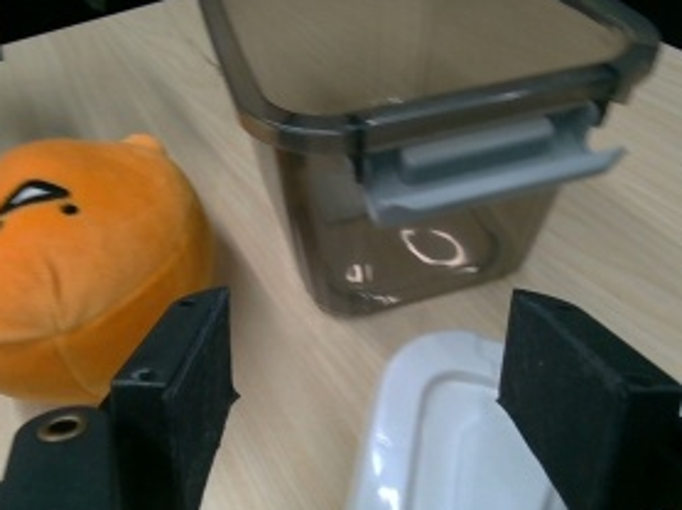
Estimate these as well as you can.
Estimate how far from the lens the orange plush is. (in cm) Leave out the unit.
19.6
